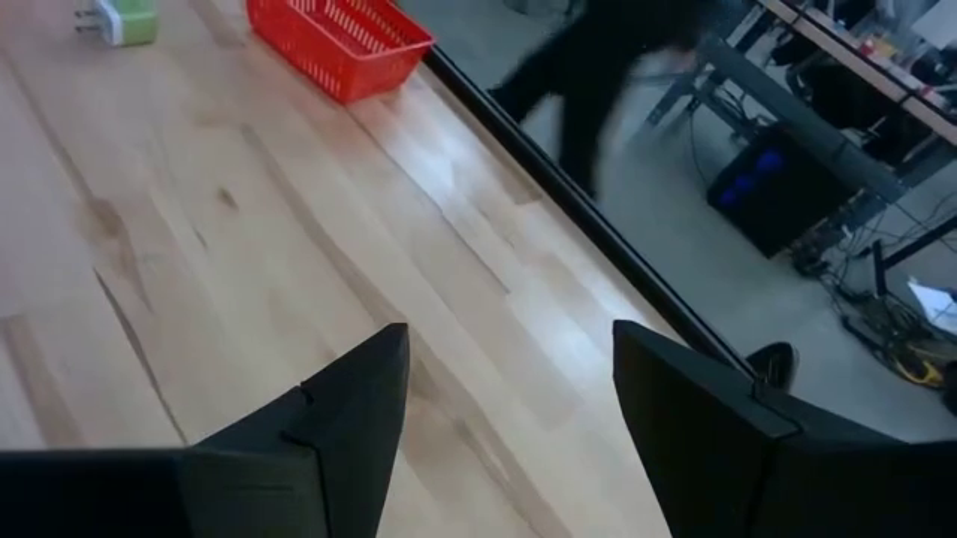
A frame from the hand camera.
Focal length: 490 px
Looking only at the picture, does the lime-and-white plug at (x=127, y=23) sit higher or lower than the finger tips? higher
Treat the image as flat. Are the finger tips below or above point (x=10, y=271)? below
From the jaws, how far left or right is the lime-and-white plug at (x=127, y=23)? left 27.0cm
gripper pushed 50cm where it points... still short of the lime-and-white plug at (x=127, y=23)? no
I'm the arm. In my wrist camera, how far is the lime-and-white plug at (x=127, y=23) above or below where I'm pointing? up 9.8cm
